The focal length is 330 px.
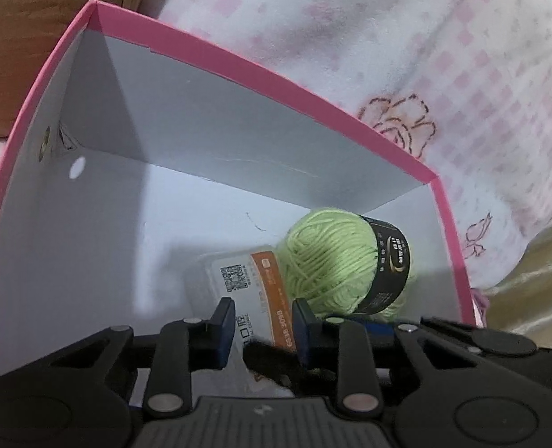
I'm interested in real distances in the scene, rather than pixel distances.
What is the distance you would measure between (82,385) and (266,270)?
153 millimetres

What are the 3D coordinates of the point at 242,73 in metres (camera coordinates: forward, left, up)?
(0.156, 0.016, 0.076)

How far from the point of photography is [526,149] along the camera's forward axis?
0.966 feet

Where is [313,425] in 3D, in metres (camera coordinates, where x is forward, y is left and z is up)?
(0.055, -0.007, -0.038)

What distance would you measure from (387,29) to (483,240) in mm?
306

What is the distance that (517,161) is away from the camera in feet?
1.005

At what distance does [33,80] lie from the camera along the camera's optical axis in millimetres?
131

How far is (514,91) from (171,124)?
0.299 meters

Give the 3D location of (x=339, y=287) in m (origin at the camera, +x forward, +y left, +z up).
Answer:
(0.207, -0.040, -0.040)

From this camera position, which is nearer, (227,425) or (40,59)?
(227,425)

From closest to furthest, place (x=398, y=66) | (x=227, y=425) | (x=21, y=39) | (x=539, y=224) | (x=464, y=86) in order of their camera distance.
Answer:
(x=227, y=425)
(x=21, y=39)
(x=398, y=66)
(x=464, y=86)
(x=539, y=224)

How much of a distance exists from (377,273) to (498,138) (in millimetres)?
208

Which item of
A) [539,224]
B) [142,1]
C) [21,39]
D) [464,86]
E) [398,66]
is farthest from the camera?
[539,224]

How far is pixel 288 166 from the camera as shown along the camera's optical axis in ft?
0.780

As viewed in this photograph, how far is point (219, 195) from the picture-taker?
247 millimetres

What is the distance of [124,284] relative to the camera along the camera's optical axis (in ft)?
0.589

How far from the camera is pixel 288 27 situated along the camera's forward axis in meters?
0.172

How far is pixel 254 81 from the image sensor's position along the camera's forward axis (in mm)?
162

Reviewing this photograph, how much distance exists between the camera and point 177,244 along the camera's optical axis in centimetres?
21.3

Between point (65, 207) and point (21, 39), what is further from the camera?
point (65, 207)

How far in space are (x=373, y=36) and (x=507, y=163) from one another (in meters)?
0.240

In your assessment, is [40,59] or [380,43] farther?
[380,43]

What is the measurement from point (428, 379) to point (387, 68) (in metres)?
0.203
